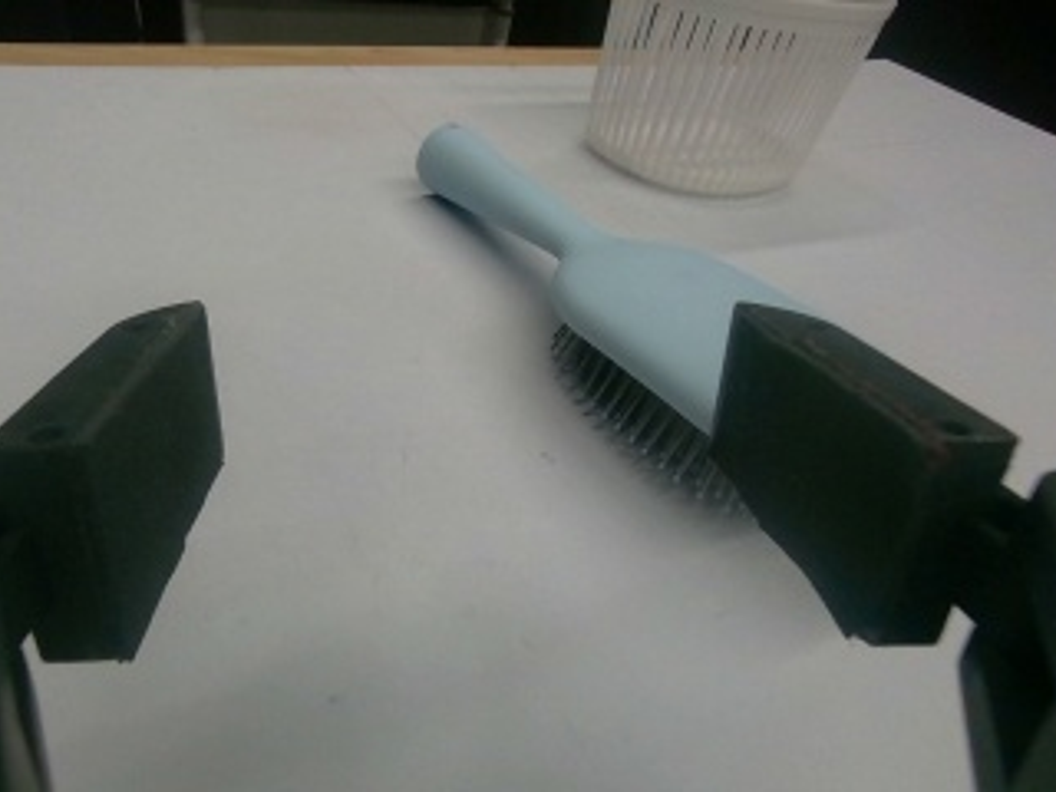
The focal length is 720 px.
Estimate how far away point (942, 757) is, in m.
0.160
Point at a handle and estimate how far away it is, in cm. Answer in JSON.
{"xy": [470, 173], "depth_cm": 29.5}
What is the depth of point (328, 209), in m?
0.305
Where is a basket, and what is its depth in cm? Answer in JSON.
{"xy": [727, 74], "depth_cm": 32.5}
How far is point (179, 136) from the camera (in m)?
0.334
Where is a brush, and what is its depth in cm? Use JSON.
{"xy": [645, 295], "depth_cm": 21.9}
